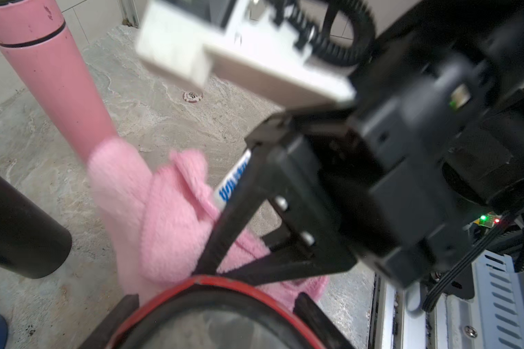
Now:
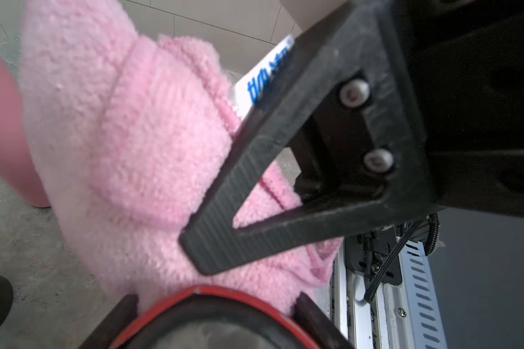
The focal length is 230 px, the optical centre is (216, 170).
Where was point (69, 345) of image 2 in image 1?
[109, 292]
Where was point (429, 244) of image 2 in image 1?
[522, 260]
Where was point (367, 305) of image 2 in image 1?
[422, 317]
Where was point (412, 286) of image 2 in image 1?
[490, 304]
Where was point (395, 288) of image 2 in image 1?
[464, 303]
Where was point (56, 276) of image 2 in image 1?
[105, 234]
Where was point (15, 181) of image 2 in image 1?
[81, 149]
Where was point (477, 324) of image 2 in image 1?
out of view
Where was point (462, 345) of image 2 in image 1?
out of view
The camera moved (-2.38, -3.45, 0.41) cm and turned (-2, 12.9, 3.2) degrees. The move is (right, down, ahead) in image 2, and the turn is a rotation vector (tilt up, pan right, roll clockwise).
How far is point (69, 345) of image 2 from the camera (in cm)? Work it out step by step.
Match in image 1: (109, 292)
Lens distortion: small, but non-square pixels can throw off triangulation
Depth ≈ 23.1 cm
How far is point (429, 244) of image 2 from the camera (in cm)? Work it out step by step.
Match in image 1: (522, 260)
Lens distortion: small, but non-square pixels can throw off triangulation
Depth ≈ 33.9 cm
